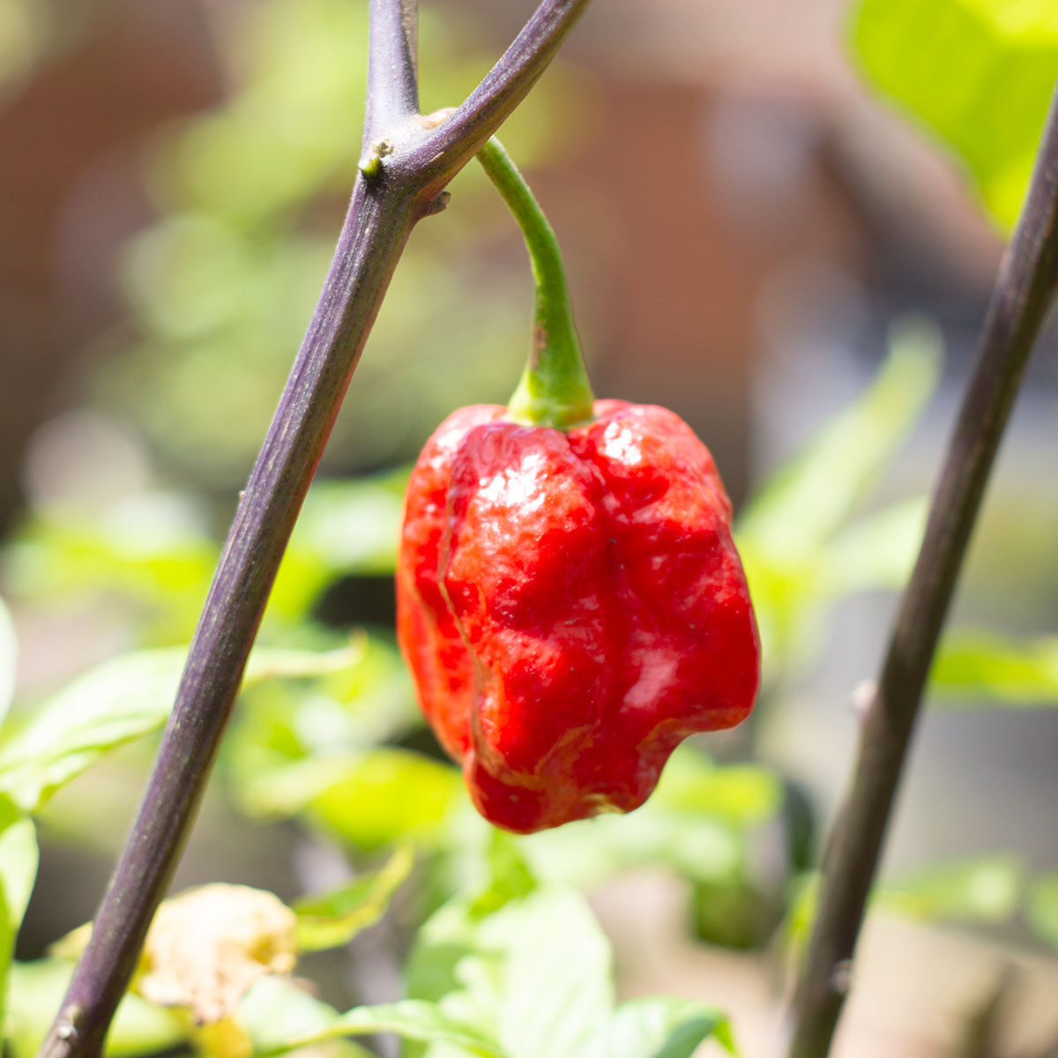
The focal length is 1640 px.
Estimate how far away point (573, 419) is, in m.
0.179
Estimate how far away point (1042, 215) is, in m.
0.176
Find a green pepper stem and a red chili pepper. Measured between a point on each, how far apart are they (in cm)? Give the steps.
Green pepper stem: pixel (551, 316), depth ≈ 17.5 cm
Red chili pepper: pixel (571, 607), depth ≈ 16.9 cm
Difference in the image plane ≈ 3.1 cm
Depth difference = 17.5 - 16.9 = 0.6 cm
Total distance = √(difference in the image plane² + depth difference²) = √(3.1² + 0.6²) = 3.2 cm
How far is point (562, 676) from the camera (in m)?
0.167
